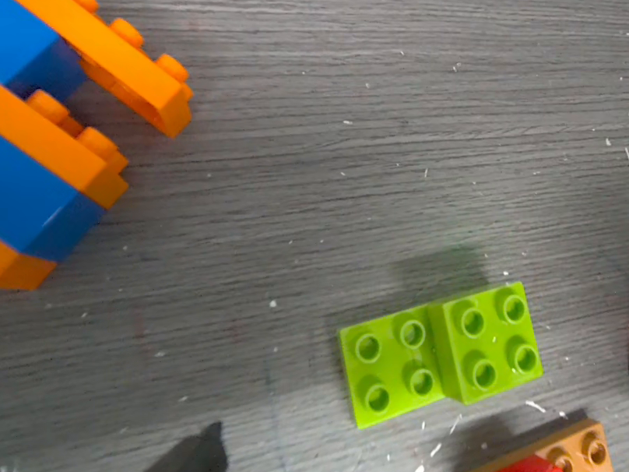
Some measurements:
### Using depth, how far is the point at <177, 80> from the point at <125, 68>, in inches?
0.5 in

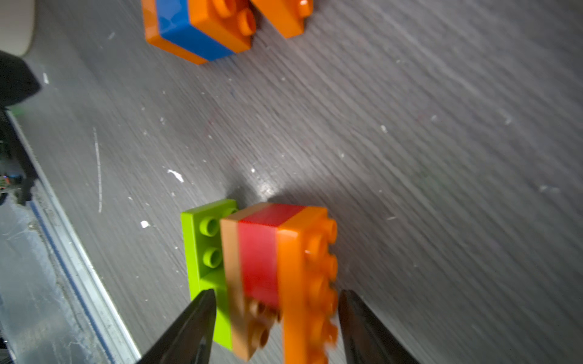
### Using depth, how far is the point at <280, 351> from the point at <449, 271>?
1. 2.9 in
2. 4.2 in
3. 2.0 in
2

